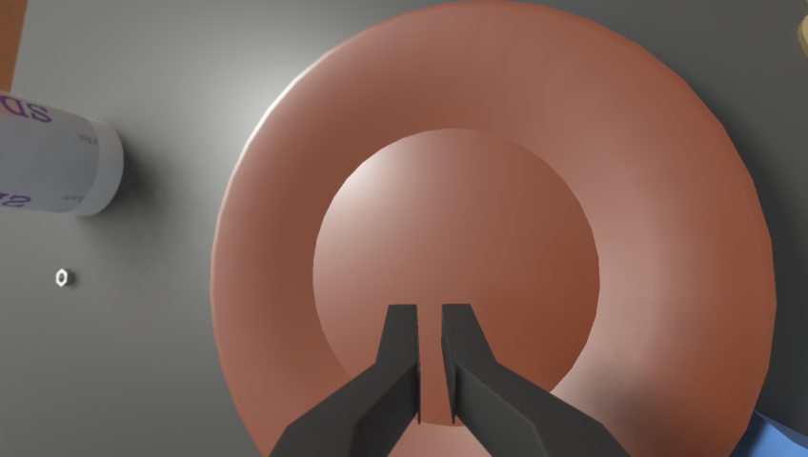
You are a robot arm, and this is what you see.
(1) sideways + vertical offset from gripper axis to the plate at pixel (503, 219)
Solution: Right by 3.3cm, up by 1.8cm.
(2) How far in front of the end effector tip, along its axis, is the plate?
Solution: 5.6cm.
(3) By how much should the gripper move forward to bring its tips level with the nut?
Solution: 13.8cm.
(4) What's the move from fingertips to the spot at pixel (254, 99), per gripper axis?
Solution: Left by 9.0cm, up by 6.5cm, forward by 13.1cm.
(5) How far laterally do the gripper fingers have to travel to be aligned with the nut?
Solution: Left by 22.4cm.
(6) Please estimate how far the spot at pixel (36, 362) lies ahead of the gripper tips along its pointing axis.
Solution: 13.2cm.
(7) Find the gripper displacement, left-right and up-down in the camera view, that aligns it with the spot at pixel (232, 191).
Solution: Left by 9.2cm, up by 2.2cm.
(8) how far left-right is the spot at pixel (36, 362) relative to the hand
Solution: Left by 25.1cm.
